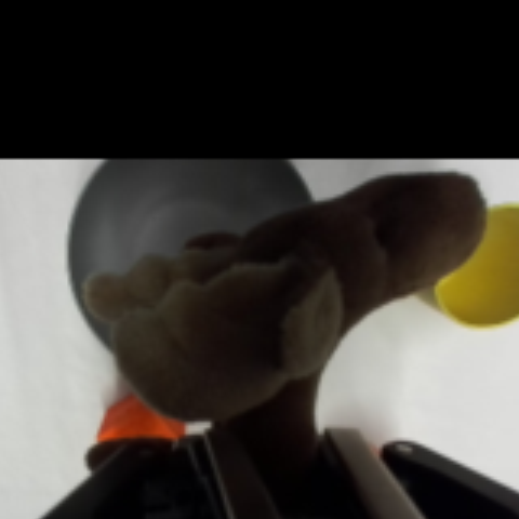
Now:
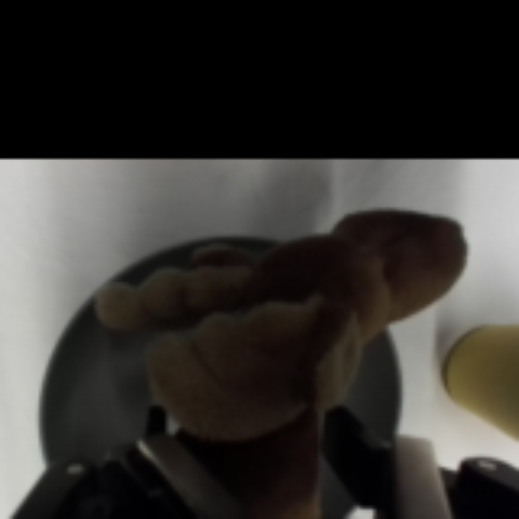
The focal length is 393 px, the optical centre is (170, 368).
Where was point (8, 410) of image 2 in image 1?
[51, 270]
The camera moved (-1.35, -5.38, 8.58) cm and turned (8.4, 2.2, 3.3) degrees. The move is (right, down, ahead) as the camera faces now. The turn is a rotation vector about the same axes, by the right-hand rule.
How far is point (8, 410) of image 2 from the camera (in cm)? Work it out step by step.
Match in image 1: (51, 270)
Lens distortion: small
Corrected for the turn = (51, 270) rotated by (-8.4, -2.2, -3.3) degrees = (34, 336)
Disparity in y = 336 − 410 = -74 px
Pixels from centre = 336 − 368 = -32 px
Depth = (focal length × move down − pixels from centre × move ahead) / disparity = (393 × (-5.38) − (-32) × 8.58) / (-74) = (-2114.34 − (-274.56)) / (-74) = -1839.78 / (-74) = 24.9 cm
